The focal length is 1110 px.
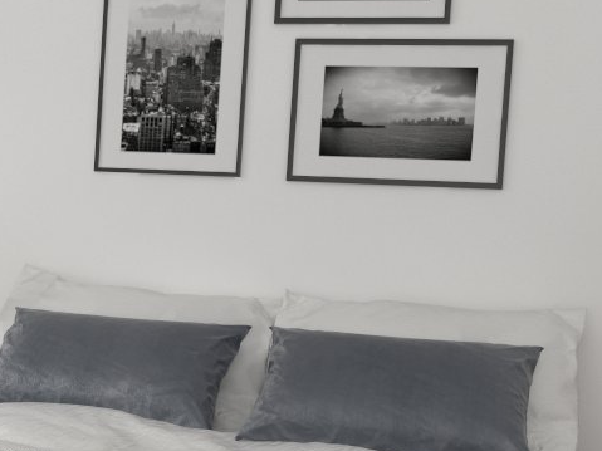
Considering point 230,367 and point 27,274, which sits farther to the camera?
point 27,274

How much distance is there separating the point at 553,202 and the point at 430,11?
752 millimetres

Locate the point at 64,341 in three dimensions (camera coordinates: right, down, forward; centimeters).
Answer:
(-73, 36, 341)

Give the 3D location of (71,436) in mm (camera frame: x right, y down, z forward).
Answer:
(-632, 580, 2995)

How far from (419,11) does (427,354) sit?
123 centimetres

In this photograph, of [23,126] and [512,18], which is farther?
[23,126]

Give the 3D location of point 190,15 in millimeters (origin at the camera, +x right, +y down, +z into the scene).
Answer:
(-393, -736, 3988)

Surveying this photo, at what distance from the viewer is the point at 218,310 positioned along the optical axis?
3.68 meters

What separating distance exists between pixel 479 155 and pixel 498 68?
0.29 meters

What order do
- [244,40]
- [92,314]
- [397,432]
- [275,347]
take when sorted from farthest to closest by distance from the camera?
[244,40] > [92,314] > [275,347] > [397,432]

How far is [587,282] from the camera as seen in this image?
369 centimetres

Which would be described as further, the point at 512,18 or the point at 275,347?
the point at 512,18

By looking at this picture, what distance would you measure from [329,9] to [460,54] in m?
0.47

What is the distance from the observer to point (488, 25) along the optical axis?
3800 millimetres

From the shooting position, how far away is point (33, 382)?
331cm

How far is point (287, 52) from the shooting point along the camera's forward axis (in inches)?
154

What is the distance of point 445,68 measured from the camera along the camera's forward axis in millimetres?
3810

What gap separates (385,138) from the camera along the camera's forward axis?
12.6 ft

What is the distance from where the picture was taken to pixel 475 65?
379 centimetres

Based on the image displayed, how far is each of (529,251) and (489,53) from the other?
2.17ft

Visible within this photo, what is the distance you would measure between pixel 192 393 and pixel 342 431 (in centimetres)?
46

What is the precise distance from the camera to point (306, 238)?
387cm

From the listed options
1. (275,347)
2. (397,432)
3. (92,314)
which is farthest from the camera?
(92,314)
